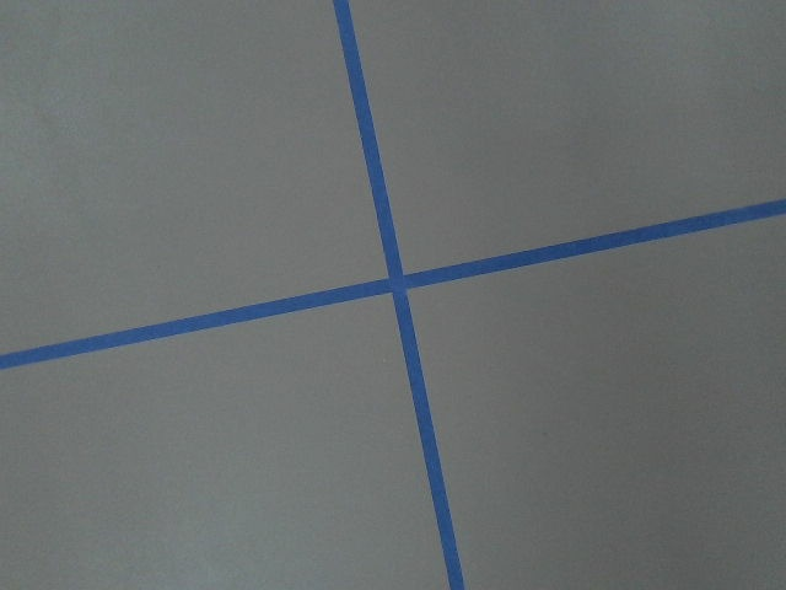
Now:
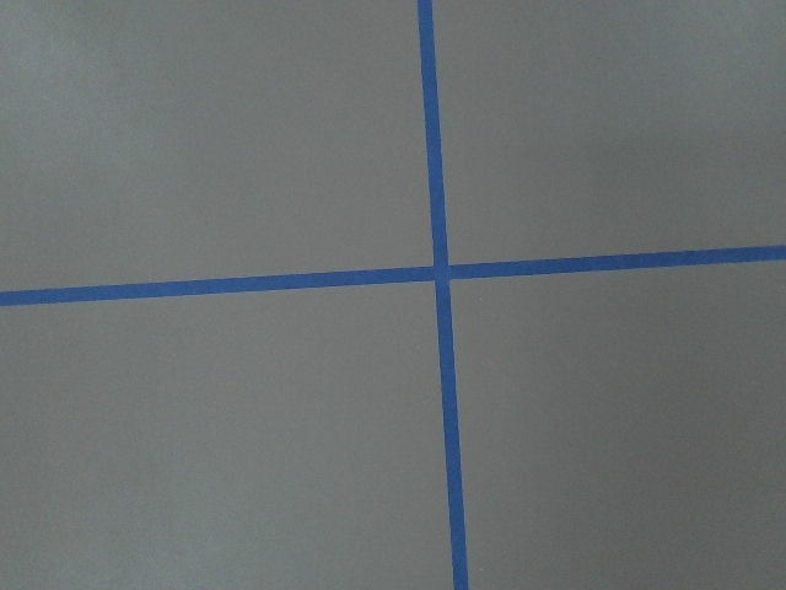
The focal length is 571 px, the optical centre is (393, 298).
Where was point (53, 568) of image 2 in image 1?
[34, 539]
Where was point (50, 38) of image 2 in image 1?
out of view
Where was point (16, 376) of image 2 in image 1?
out of view
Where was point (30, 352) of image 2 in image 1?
out of view
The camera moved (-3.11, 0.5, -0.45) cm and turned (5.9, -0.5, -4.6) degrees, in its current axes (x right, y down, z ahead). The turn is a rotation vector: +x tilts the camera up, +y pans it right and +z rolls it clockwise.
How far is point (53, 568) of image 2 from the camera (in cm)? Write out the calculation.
Match in image 1: (34, 539)
Lens distortion: small
Corrected for the turn = (34, 539) rotated by (-5.9, 0.5, 4.6) degrees = (3, 579)
Disparity in x = 3 - 53 = -50 px
Pixels from centre = 3 - 393 = -390 px
Depth = (focal length * move right - pixels from centre * move ahead) / disparity = (571 * (-3.11) - (-390) * (-0.45)) / (-50) = (-1775.81 - 175.5) / (-50) = -1951.31 / (-50) = 39.0 cm
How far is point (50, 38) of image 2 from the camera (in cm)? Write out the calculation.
Match in image 1: out of view, so can't triangulate
Estimated depth: about 39.2 cm
